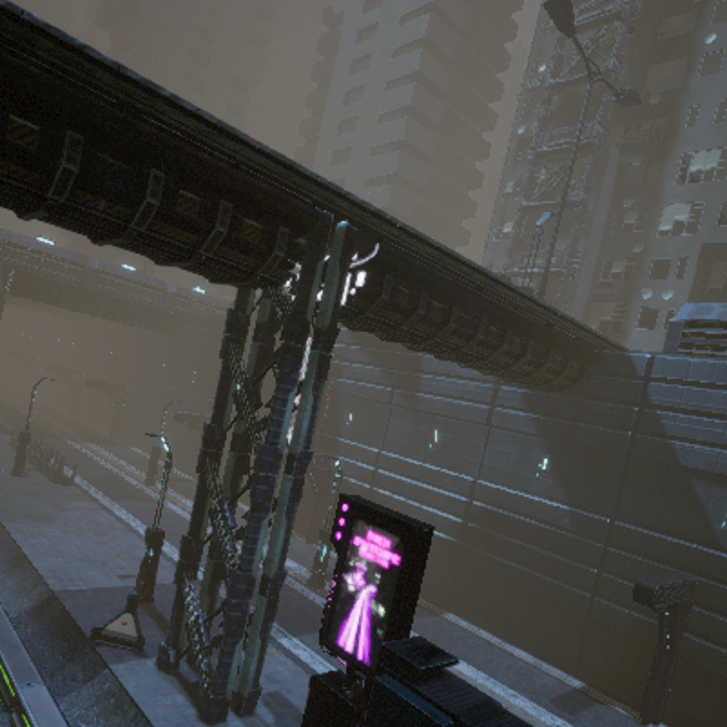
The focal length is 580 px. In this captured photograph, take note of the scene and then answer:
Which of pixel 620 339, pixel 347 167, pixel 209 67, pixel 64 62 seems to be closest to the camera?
pixel 64 62

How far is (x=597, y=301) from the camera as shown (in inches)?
1490

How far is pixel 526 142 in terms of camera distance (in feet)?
150

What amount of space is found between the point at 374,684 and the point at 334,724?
2211 millimetres

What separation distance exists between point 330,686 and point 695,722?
1346cm

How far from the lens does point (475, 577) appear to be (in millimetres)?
23696

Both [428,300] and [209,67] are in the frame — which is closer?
[428,300]

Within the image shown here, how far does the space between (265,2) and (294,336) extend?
80076 millimetres

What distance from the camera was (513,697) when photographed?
56.5 ft

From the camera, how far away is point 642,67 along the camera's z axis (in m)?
39.4

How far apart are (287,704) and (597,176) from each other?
35664 mm

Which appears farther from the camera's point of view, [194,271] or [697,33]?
[697,33]

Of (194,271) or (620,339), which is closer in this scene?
(194,271)

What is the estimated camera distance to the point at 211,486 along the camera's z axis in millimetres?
14333

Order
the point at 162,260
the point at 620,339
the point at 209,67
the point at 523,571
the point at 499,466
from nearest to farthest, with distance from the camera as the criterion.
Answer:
the point at 162,260
the point at 523,571
the point at 499,466
the point at 620,339
the point at 209,67

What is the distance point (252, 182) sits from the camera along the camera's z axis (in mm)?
11453

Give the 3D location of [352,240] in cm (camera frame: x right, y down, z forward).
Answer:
(-26, -279, 1415)

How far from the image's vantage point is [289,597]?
71.5ft

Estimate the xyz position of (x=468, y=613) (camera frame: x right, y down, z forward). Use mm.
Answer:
(4472, 10717, 23531)

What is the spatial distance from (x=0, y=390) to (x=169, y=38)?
45.7 metres

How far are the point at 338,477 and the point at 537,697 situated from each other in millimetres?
10985

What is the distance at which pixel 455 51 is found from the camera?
58026 mm

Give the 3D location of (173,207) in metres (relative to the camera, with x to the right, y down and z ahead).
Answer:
(-3.38, -2.67, 10.70)
